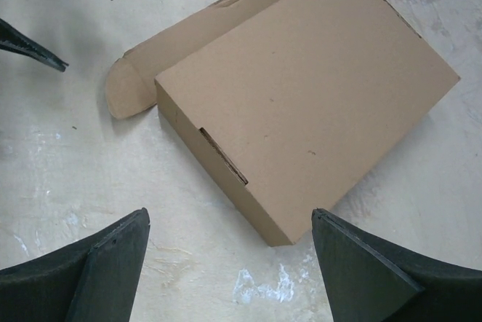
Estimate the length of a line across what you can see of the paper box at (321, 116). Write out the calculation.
Actual size ≈ 18.0 cm
Endpoints: (234, 27), (372, 168)
Size in pixels = √((372 − 234)² + (168 − 27)²) = 197 px
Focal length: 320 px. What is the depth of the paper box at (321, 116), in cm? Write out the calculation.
Distance from the camera = focal length × actual size ÷ size in pixels = 320 × 18.0 ÷ 197 = 29.2 cm
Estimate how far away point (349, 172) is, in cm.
27.3
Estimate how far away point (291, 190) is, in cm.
25.9
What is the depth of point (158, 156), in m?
0.312
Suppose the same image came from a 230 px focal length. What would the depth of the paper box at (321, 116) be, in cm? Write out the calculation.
Distance from the camera = focal length × actual size ÷ size in pixels = 230 × 18.0 ÷ 197 = 21.0 cm
